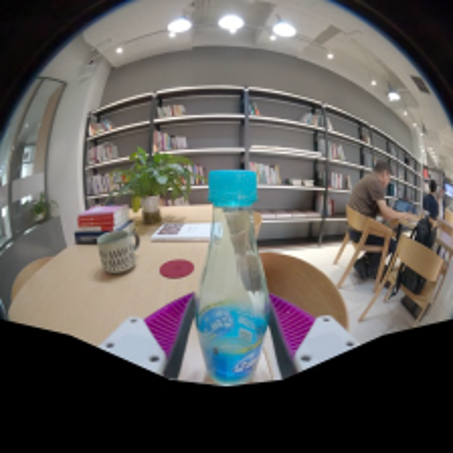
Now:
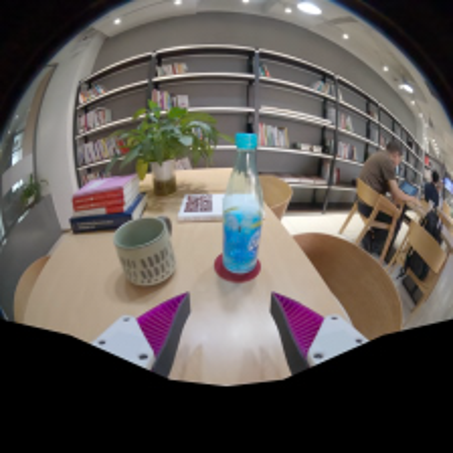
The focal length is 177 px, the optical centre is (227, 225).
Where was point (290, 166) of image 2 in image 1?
[283, 202]
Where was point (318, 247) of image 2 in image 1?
[270, 266]
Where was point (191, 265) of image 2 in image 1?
[146, 266]
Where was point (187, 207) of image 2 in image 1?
[160, 231]
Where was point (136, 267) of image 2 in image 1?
[106, 258]
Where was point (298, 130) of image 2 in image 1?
[290, 166]
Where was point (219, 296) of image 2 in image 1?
[155, 283]
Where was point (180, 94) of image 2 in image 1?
[179, 135]
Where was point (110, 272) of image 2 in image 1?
[95, 266]
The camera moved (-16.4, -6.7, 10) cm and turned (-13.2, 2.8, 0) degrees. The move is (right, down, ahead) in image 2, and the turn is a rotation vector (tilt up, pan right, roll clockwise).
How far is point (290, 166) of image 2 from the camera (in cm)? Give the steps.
Match in image 1: (283, 202)
Lens distortion: too large to triangulate
Estimated depth ~ 218.4 cm
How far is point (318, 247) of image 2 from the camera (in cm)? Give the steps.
Match in image 1: (270, 266)
Lens distortion: too large to triangulate
Estimated depth ~ 48.9 cm
